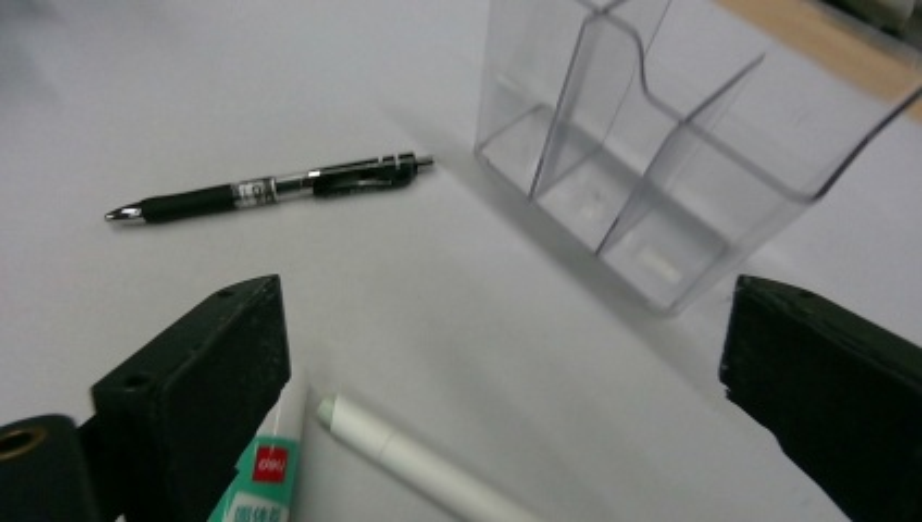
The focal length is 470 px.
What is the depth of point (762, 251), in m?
0.226
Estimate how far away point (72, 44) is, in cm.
26.6
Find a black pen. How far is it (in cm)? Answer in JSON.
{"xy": [381, 172], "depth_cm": 22.3}
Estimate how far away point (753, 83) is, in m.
0.287
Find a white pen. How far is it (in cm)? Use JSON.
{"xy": [405, 457], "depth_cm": 16.2}
